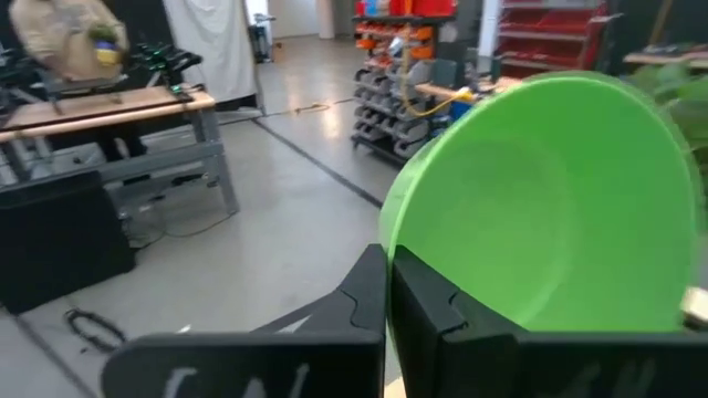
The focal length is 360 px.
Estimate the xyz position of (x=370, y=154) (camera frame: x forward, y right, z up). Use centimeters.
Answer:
(355.8, 13.0, 48.0)

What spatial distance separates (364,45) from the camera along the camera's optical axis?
3.25 meters

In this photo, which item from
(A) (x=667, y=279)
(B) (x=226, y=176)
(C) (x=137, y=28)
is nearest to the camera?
(A) (x=667, y=279)

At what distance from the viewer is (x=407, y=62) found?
273.5cm

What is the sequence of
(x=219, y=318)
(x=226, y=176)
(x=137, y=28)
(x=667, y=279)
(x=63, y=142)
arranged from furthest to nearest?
(x=137, y=28) → (x=63, y=142) → (x=226, y=176) → (x=219, y=318) → (x=667, y=279)

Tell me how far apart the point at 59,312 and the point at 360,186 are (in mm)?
2052

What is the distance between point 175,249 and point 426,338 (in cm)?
250.1

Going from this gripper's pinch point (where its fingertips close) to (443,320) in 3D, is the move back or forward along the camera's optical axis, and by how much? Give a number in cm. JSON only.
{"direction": "back", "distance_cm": 4.7}

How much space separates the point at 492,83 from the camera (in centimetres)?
265.5

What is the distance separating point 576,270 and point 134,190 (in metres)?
2.66

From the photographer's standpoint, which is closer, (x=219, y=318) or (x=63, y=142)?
(x=219, y=318)

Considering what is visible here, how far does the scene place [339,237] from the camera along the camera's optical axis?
7.721ft

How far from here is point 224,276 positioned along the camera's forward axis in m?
2.03

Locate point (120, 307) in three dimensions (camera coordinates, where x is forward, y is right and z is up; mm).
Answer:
(1834, -1225, -545)

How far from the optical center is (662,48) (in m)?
3.79

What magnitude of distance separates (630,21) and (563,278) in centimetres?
521.7

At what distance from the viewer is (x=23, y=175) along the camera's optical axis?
229.5 cm

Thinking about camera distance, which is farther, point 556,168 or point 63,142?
point 63,142

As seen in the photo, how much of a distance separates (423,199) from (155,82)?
301.4 centimetres

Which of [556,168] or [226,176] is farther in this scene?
[226,176]

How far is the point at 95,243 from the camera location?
192.7 cm

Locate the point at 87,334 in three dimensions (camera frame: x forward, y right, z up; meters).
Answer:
(1.593, -1.209, -0.593)

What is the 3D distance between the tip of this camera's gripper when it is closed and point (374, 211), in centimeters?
250.8

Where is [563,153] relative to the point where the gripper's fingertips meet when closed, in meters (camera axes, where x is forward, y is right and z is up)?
(0.036, 0.075, 0.039)

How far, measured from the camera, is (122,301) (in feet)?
6.14

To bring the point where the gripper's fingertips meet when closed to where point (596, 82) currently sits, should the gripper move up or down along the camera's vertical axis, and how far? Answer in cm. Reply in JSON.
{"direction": "up", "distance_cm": 5.6}

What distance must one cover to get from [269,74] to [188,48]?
2114 mm
